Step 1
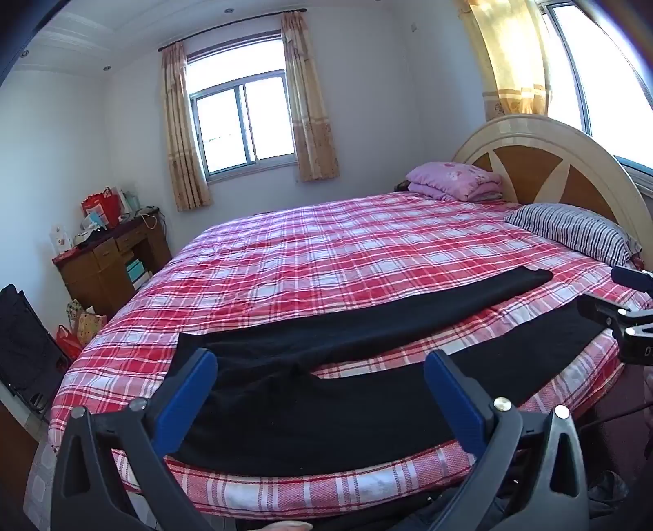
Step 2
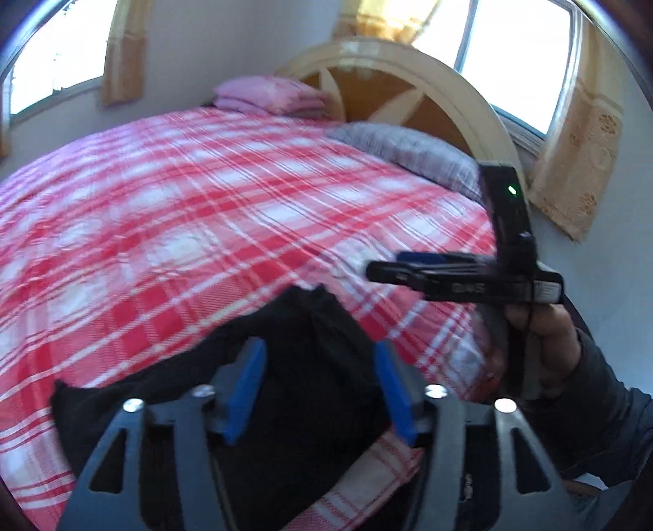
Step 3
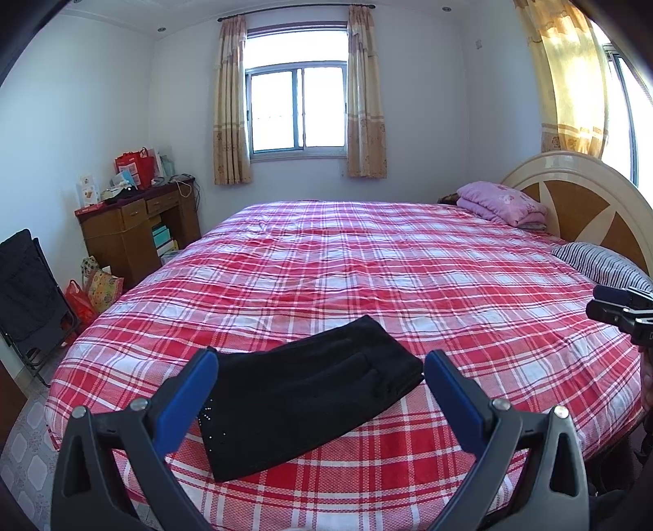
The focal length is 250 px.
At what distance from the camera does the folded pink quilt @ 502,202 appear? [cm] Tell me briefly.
Maybe 108.6 cm.

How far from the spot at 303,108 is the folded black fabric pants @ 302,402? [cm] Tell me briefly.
Roughly 251.9 cm.

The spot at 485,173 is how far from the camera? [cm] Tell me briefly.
177.2 cm from the camera.

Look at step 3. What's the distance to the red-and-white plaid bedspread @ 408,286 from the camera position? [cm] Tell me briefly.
56.0 cm or so.

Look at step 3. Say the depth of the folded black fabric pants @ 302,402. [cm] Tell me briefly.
26.9 cm from the camera.

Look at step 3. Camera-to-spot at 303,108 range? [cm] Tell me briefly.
Estimated at 202.3 cm.

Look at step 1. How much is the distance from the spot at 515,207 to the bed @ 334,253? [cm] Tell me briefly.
Roughly 109.2 cm in a straight line.

